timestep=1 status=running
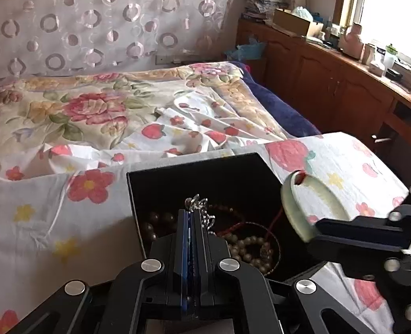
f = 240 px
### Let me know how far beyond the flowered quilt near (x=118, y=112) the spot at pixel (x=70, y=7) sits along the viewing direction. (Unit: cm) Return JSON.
{"estimate_cm": 40.4}

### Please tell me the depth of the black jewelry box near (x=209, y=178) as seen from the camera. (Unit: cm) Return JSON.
{"estimate_cm": 23.0}

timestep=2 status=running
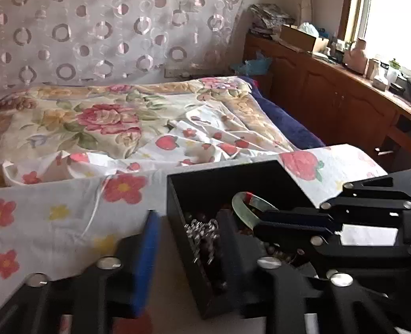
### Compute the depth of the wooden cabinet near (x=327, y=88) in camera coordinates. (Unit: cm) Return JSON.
{"estimate_cm": 140.8}

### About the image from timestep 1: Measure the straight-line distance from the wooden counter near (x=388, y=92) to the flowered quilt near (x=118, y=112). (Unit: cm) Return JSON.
{"estimate_cm": 132.1}

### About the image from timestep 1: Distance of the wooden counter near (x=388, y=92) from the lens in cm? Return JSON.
{"estimate_cm": 97.6}

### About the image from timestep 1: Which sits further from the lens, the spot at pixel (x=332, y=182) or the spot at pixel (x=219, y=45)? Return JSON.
{"estimate": "spot at pixel (x=219, y=45)"}

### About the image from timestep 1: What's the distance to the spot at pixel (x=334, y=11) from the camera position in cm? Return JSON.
{"estimate_cm": 145.5}

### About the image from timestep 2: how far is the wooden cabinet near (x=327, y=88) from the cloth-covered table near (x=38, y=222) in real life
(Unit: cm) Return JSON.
{"estimate_cm": 165.2}

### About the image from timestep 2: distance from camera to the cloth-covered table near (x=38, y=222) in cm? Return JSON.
{"estimate_cm": 22.2}

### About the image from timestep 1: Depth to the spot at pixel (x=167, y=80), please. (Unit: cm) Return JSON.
{"estimate_cm": 114.3}

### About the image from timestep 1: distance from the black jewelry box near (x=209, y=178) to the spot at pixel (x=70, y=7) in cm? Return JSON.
{"estimate_cm": 184.1}

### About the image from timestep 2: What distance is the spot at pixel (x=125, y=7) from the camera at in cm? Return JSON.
{"estimate_cm": 148.6}

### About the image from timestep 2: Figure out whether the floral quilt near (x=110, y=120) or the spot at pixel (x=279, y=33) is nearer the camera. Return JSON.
{"estimate": "floral quilt near (x=110, y=120)"}

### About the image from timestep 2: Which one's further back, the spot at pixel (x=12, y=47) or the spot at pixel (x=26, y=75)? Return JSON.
{"estimate": "spot at pixel (x=26, y=75)"}

